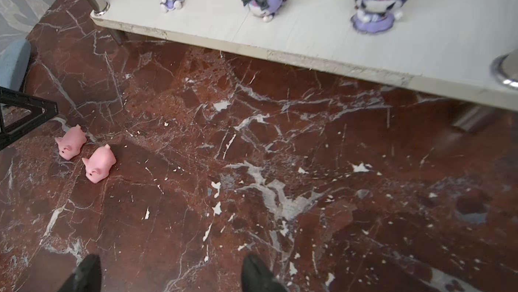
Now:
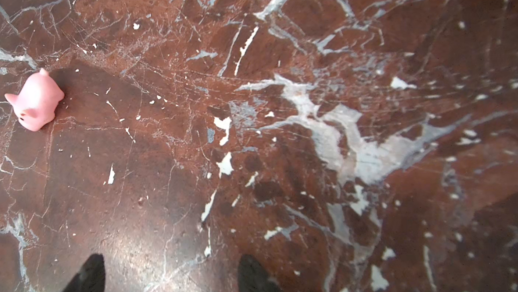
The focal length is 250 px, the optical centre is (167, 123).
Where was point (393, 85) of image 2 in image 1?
[299, 171]
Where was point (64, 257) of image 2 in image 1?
[112, 268]
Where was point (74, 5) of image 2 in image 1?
[125, 105]
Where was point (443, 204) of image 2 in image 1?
[320, 230]
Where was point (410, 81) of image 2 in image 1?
[306, 170]
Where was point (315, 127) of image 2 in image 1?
[263, 190]
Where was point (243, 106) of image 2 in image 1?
[227, 176]
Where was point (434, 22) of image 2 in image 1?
[316, 142]
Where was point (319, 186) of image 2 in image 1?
[265, 221]
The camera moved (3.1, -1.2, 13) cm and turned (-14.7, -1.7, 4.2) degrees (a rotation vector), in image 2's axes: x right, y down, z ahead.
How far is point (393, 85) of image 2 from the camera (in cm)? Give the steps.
Same point in image 1: (299, 171)
Lens distortion: small
Without the rotation = (299, 171) rotated by (14.7, 1.7, -4.2) degrees = (308, 96)
Disparity in x = 308 - 393 = -85 px
Pixels from centre = 308 - 167 = 141 px
Depth = (focal length × move right - pixels from centre × move ahead) / disparity = (250 × 3.1 - 141 × 13) / (-85) = (775 - 1833) / (-85) = -1058 / (-85) = 12.4 cm
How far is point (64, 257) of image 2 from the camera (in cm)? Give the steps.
Same point in image 1: (112, 268)
Lens distortion: small, but non-square pixels can throw off triangulation
Estimated depth ≈ 18.4 cm
